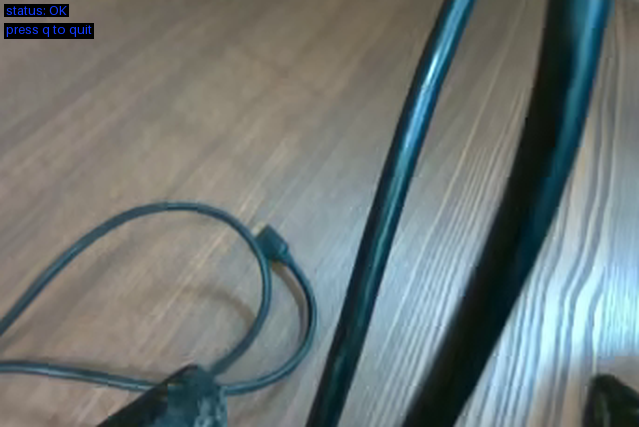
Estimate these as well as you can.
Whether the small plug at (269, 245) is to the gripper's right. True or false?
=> False
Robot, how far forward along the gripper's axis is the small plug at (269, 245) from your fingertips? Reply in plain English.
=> The remaining forward travel before the fingers are even with the small plug at (269, 245) is 0.273 m.
